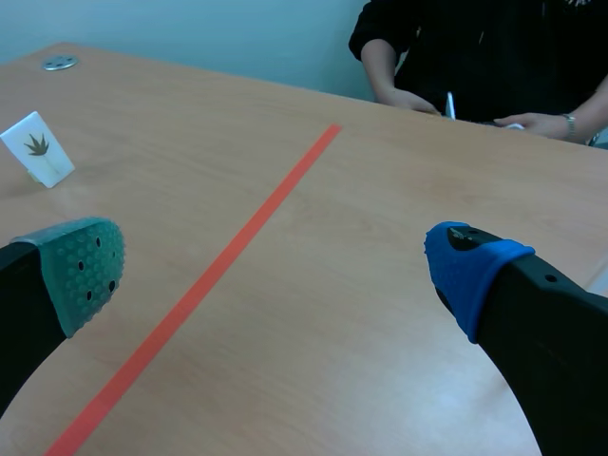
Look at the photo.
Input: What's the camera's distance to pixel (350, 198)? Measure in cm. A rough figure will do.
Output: 48
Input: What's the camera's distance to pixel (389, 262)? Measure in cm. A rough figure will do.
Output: 41
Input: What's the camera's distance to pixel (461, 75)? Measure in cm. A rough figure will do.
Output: 72
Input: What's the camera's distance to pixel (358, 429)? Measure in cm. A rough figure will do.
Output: 30
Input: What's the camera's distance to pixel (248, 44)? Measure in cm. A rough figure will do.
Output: 96
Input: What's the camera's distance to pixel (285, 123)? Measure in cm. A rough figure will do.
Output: 61
